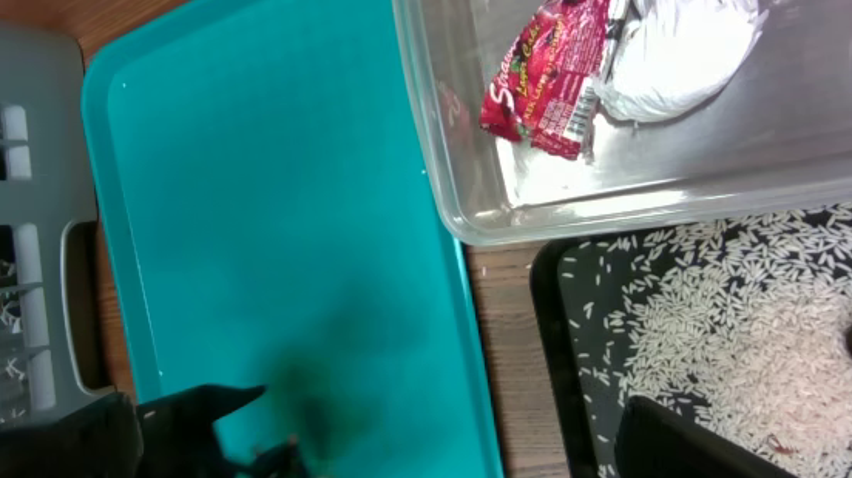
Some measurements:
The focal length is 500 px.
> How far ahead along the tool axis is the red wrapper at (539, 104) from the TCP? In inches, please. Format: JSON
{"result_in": 8.1}
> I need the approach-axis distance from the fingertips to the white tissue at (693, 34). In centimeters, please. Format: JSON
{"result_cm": 16.9}
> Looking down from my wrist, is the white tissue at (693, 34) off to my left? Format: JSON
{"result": false}
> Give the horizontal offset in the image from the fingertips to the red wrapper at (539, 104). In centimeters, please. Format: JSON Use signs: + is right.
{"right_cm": 8.8}
